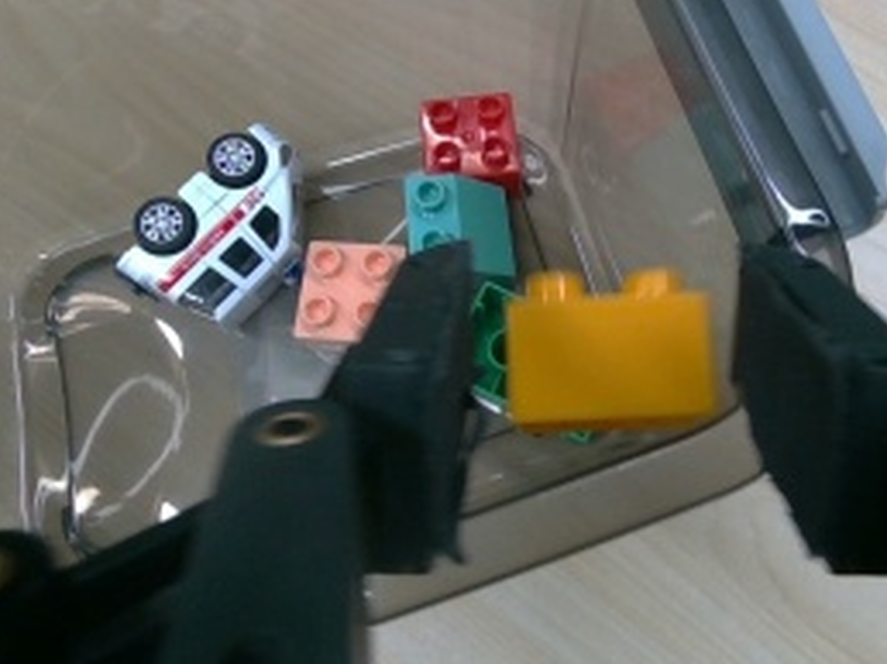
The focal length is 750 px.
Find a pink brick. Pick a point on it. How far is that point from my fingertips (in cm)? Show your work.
Where the fingertips would meet: at (601, 294), depth ≈ 11.2 cm
Pink brick: at (345, 290), depth ≈ 23.1 cm
Forward = object depth - fingertip depth = 23.1 - 11.2 = 11.9 cm
Right of the fingertips ≈ -6.9 cm
Down from the fingertips ≈ 0.6 cm
Straight-line distance = sqrt(forward^2 + right^2 + down^2) = sqrt(11.9^2 + (-6.9)^2 + 0.6^2) = 13.8 cm
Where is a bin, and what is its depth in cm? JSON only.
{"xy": [727, 46], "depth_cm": 14.0}
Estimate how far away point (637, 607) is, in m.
0.22
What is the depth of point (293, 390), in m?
0.24
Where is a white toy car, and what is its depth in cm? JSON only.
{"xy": [211, 235], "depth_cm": 21.8}
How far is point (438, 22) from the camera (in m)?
0.29
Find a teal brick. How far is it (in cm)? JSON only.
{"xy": [458, 218], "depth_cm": 22.9}
